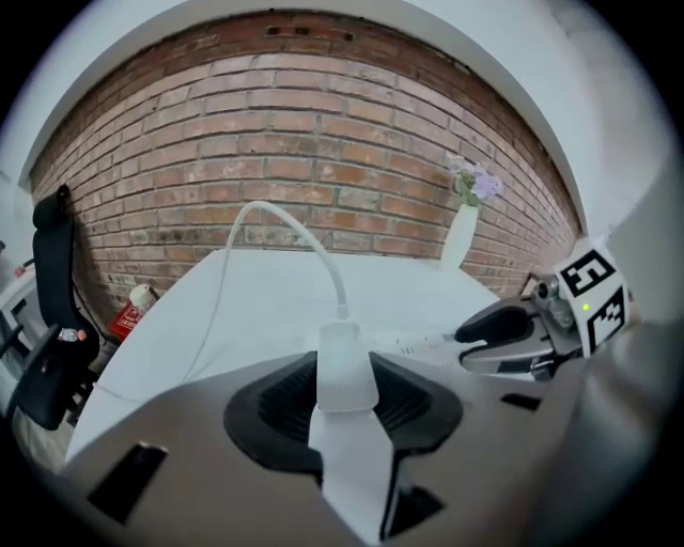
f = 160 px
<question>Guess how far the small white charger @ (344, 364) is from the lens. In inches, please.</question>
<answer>About 3.8 in from the camera.</answer>
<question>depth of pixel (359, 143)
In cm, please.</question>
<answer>The camera is 33.9 cm from pixel (359, 143).</answer>
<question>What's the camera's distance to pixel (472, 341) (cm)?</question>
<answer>Approximately 17.2 cm.</answer>
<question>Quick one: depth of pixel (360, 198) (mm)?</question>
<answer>I'd estimate 407 mm.</answer>
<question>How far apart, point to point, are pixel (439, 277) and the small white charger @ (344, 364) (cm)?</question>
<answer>Straight line: 43.4 cm.</answer>
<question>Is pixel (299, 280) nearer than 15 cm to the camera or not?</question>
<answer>No</answer>
